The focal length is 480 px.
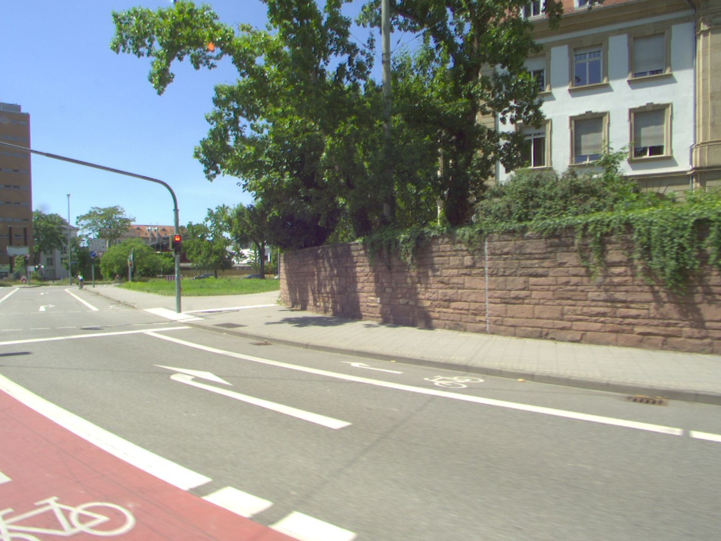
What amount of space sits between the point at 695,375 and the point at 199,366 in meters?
7.80

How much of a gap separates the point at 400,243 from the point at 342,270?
310 centimetres

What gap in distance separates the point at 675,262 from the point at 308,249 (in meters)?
12.1

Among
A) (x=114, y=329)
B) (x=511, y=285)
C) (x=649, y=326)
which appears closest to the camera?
(x=649, y=326)

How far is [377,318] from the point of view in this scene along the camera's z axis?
14182mm

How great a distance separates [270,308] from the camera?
20351 mm

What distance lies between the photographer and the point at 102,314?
18.7 m

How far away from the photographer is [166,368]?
26.3 ft

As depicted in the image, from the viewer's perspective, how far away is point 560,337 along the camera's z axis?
10096 millimetres

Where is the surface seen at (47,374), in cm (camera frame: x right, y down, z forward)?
(-504, 161, 741)

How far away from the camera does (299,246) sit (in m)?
19.7

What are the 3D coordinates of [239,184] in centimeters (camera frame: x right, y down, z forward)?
(-481, -329, 1874)

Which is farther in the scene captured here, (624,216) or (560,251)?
(560,251)

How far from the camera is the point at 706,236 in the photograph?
8.54m

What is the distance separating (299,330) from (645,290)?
7907mm

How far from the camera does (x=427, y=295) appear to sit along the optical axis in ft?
41.1

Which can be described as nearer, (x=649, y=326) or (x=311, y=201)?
(x=649, y=326)

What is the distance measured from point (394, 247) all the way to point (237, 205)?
163 ft

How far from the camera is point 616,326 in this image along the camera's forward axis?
9.45 meters

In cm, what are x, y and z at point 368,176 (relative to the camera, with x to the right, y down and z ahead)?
(23, -284, 1502)

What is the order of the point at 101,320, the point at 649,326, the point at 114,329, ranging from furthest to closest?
the point at 101,320 > the point at 114,329 > the point at 649,326

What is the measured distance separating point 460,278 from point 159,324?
9.86 m

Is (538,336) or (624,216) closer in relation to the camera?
(624,216)
